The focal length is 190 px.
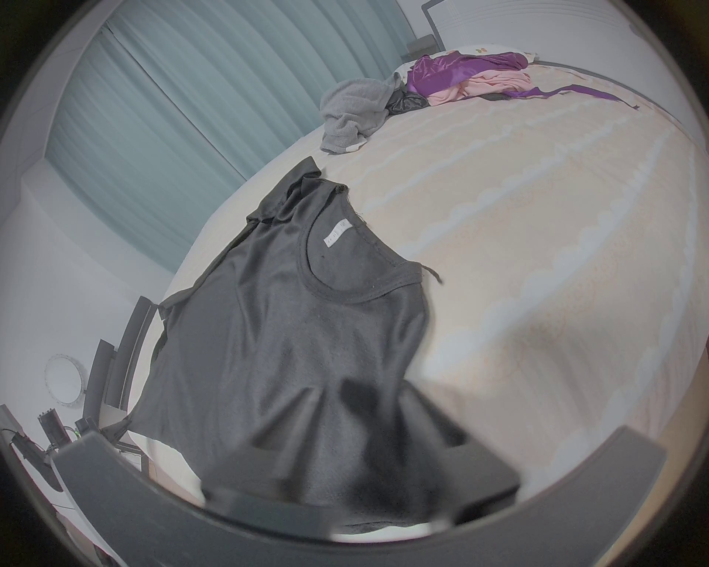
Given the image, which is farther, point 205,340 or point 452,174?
point 205,340

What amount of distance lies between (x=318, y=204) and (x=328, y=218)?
4.5cm

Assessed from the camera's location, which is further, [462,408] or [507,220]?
[507,220]

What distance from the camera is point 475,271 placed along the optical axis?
101 mm

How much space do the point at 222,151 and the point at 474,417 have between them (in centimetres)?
183.8

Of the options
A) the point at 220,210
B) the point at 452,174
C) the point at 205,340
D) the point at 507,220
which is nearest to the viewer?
the point at 507,220

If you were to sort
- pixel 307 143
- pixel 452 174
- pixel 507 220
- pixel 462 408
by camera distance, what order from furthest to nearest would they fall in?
1. pixel 307 143
2. pixel 452 174
3. pixel 507 220
4. pixel 462 408

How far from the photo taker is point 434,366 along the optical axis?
8.7 centimetres

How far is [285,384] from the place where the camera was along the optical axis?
0.116m

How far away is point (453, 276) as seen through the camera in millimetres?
107

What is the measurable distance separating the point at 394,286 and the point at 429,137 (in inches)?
9.42

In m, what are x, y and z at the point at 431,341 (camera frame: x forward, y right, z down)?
(0.094, 0.041, 0.030)

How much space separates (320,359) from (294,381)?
2.5 centimetres

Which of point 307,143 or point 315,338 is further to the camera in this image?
point 307,143

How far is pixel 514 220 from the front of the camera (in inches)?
4.00

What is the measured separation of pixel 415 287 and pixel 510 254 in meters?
0.063

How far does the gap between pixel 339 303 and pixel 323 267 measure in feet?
0.153

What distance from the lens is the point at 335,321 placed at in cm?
12.8

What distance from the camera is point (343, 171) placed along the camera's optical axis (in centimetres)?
27.2

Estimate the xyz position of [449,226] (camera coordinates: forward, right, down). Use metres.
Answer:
(0.127, 0.069, -0.042)

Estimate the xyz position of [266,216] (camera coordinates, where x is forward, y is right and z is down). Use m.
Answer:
(0.282, -0.141, -0.108)

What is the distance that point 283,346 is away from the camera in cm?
13.5

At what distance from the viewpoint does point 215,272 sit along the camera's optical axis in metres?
0.333
